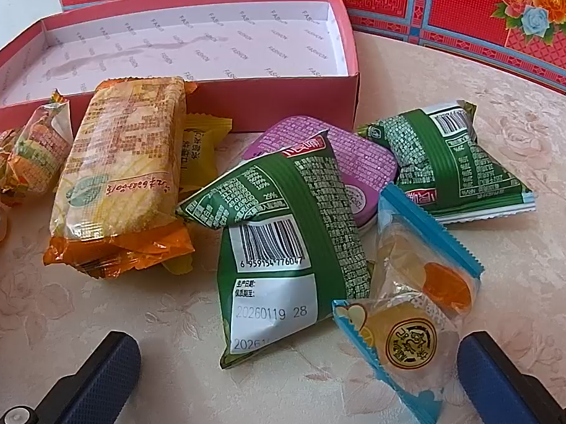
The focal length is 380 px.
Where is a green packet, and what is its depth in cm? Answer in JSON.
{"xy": [290, 244], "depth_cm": 9.9}
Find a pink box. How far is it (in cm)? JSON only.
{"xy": [269, 52], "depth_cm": 24.3}
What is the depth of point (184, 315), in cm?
12.1
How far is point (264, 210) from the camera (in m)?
0.101
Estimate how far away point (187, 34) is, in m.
0.271
